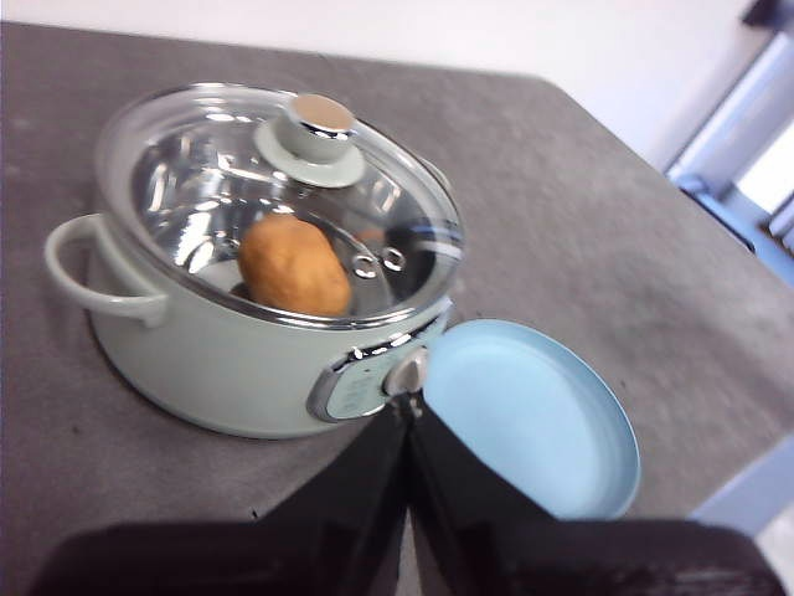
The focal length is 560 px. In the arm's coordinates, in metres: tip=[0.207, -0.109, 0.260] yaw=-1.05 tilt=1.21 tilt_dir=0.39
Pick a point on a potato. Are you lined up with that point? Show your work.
Potato: at (294, 263)
Spot straight below the gripper: below the image
Offset right in the image ≈ -0.028 m
Offset up in the image ≈ 0.210 m
Image right, in the arm's axes = (cos(yaw), sin(yaw)) = (cos(-1.05), sin(-1.05)) = (0.498, -0.867)
Image up, in the arm's axes = (-sin(yaw), cos(yaw)) = (0.867, 0.498)
Move = offset right * image right + offset up * image up = -0.028 * (0.498, -0.867) + 0.210 * (0.867, 0.498) = (0.168, 0.129) m
New position = tip + move = (0.207, -0.109) + (0.168, 0.129) = (0.375, 0.020) m
Length of the move = sqrt(0.168^2 + 0.129^2) = 0.212 m
Lined up (within 0.02 m)? 0.212 >= 0.02, so no
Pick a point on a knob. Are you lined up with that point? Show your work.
Knob: at (320, 124)
Spot straight below the gripper: below the image
Offset right in the image ≈ -0.034 m
Offset up in the image ≈ 0.234 m
Image right, in the arm's axes = (cos(yaw), sin(yaw)) = (cos(-1.05), sin(-1.05)) = (0.498, -0.867)
Image up, in the arm's axes = (-sin(yaw), cos(yaw)) = (0.867, 0.498)
Move = offset right * image right + offset up * image up = -0.034 * (0.498, -0.867) + 0.234 * (0.867, 0.498) = (0.186, 0.146) m
New position = tip + move = (0.207, -0.109) + (0.186, 0.146) = (0.393, 0.037) m
Length of the move = sqrt(0.186^2 + 0.146^2) = 0.236 m
Lined up (within 0.02 m)? 0.236 >= 0.02, so no
